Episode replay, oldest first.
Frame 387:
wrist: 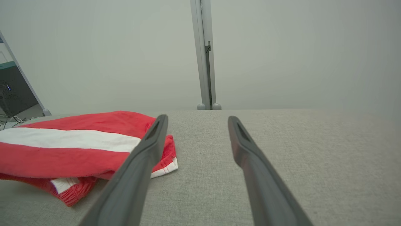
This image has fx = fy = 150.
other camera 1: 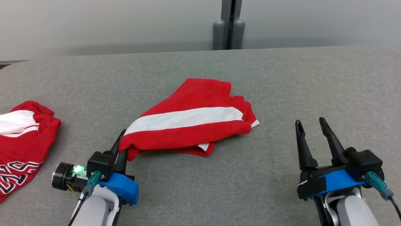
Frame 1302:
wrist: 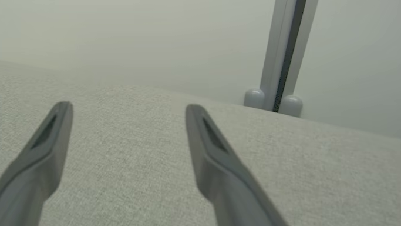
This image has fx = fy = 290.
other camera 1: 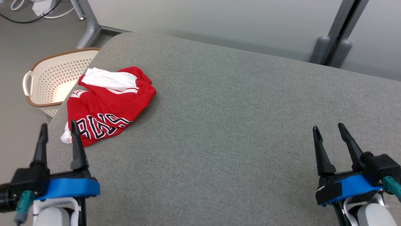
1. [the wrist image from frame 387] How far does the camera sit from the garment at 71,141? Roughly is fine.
0.20 m
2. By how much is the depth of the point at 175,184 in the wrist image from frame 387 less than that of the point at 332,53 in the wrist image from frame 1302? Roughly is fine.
0.35 m
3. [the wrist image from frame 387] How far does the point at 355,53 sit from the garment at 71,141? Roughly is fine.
0.79 m
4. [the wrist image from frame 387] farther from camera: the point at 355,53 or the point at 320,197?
the point at 355,53
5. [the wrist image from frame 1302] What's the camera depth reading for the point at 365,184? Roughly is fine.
0.26 m
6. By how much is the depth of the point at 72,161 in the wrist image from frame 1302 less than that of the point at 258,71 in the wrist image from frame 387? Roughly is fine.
0.34 m
